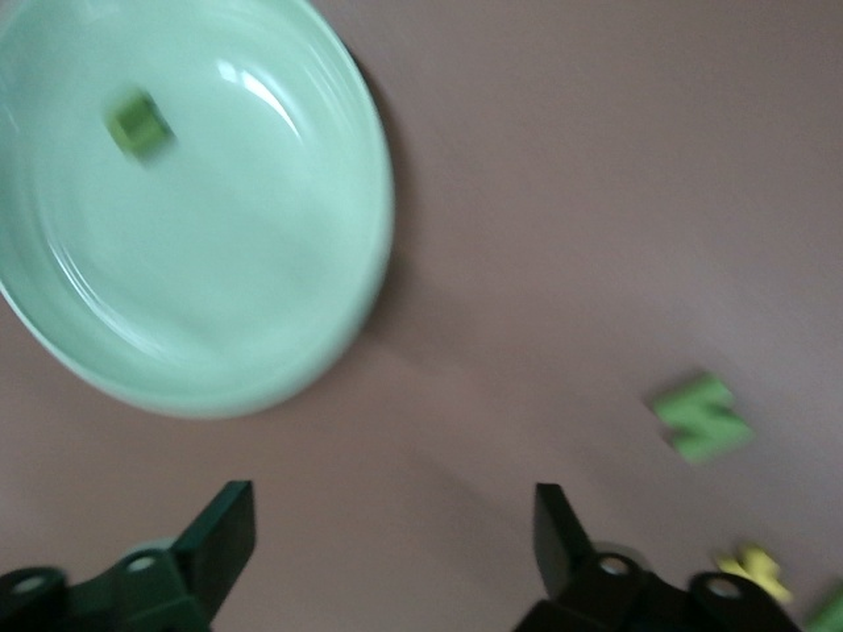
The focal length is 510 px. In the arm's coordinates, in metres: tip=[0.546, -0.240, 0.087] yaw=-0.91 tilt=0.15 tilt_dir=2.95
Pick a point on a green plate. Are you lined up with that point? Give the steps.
Green plate: pixel (264, 263)
Spot straight below the gripper: (426, 411)
Error right in the image ~ -0.075 m
Error up in the image ~ 0.075 m
Image right, in the arm's axes = (cos(yaw), sin(yaw)) = (cos(-0.91), sin(-0.91)) = (0.614, -0.790)
Image up, in the arm's axes = (-sin(yaw), cos(yaw)) = (0.790, 0.614)
Move = error right * image right + error up * image up = -0.075 * (0.614, -0.790) + 0.075 * (0.790, 0.614) = (0.013, 0.105) m
Goal = tip + move = (0.546, -0.240) + (0.013, 0.105) = (0.559, -0.135) m
Length of the move = sqrt(0.013**2 + 0.105**2) = 0.106 m
Lined up (within 0.02 m)? 0.106 >= 0.02, so no
